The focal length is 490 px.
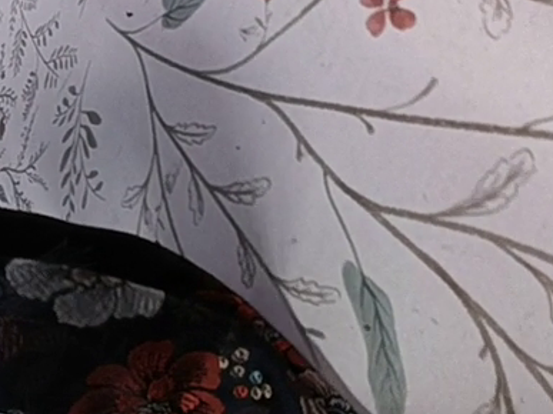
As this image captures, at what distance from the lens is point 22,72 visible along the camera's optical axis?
204mm

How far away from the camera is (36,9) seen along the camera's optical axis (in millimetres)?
201

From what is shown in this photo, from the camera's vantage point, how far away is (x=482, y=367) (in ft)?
0.221

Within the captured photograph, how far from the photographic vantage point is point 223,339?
8.5 centimetres

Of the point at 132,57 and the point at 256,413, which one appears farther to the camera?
the point at 132,57

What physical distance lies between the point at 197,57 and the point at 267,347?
7.2 cm

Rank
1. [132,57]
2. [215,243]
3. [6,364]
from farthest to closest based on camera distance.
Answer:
1. [132,57]
2. [215,243]
3. [6,364]

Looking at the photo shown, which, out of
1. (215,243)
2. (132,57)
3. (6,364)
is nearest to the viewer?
(6,364)

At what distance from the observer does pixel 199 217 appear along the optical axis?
111mm

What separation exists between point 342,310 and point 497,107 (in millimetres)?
43

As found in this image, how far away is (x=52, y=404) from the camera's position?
0.078 metres

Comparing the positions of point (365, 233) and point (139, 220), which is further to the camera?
point (139, 220)

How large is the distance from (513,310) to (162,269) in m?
0.060

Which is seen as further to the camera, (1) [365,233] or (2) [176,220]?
(2) [176,220]

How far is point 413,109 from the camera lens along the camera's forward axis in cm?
7.9

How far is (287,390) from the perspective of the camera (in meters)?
0.083

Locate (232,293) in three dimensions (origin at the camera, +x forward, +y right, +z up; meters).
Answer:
(0.095, -0.009, -0.017)

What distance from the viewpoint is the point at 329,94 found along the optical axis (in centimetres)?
9.0

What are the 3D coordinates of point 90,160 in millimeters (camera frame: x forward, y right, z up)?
(148, -59, 16)

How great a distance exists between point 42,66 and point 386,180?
0.167 metres

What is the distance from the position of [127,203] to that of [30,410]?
0.068 meters

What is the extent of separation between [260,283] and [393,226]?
0.104 ft

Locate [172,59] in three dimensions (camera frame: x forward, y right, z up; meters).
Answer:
(0.123, -0.027, 0.039)
